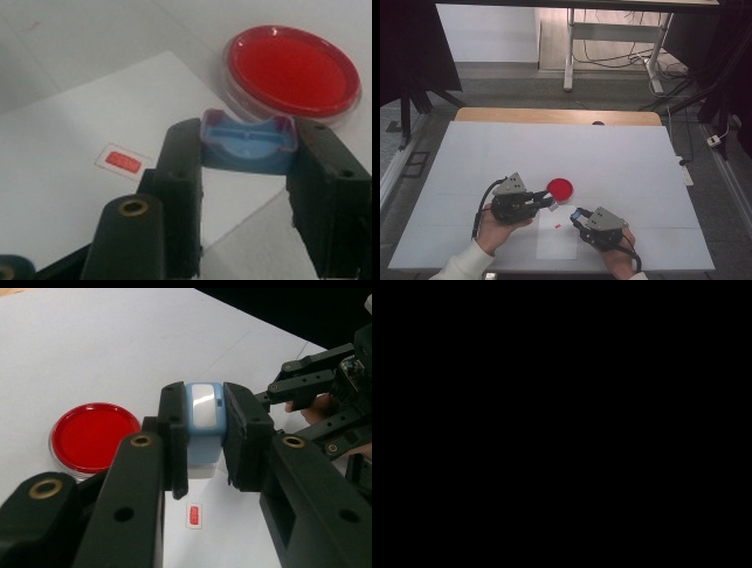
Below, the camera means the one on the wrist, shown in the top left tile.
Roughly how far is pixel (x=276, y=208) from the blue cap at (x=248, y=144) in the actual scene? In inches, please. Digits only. 3.2
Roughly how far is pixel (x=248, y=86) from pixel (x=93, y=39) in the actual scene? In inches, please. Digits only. 3.8
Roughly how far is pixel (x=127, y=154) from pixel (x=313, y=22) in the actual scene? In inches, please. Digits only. 7.0
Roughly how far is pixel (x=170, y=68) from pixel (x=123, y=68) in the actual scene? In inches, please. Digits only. 1.0
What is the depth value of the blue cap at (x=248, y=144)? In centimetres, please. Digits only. 8.2
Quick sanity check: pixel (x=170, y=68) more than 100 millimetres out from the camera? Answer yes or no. yes
